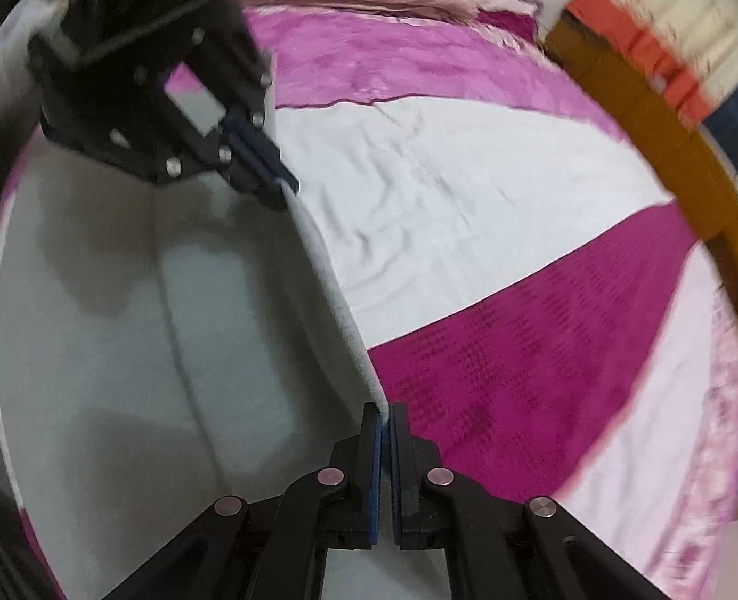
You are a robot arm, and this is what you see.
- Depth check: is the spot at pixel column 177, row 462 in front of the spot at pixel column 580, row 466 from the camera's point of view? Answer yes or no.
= yes
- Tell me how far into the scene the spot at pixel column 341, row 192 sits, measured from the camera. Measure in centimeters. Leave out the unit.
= 25.7
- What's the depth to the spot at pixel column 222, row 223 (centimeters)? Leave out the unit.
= 20.7
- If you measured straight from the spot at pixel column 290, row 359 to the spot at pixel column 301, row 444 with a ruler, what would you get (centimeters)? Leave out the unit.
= 4.8
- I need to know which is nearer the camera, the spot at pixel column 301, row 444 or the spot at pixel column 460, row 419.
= spot at pixel column 301, row 444
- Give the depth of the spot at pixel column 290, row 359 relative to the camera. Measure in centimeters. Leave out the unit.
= 18.2
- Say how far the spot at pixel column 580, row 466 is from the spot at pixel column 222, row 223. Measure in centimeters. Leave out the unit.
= 33.2
